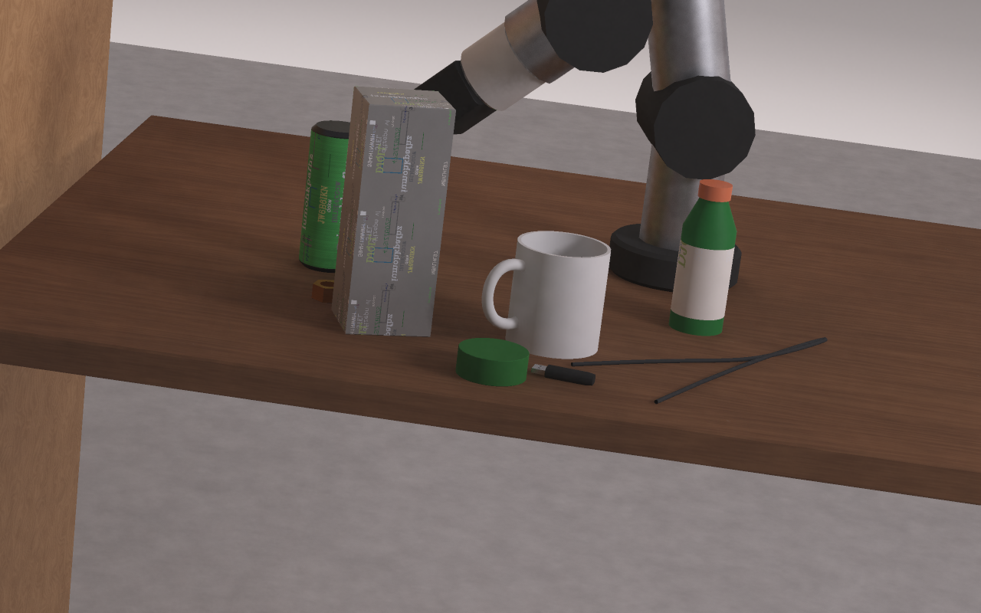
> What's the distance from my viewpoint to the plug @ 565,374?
about 212 centimetres
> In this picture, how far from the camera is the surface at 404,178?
about 215 centimetres
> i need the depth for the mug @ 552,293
about 217 centimetres
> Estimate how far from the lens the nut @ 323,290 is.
about 226 centimetres
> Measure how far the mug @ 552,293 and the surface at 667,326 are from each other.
about 18 centimetres
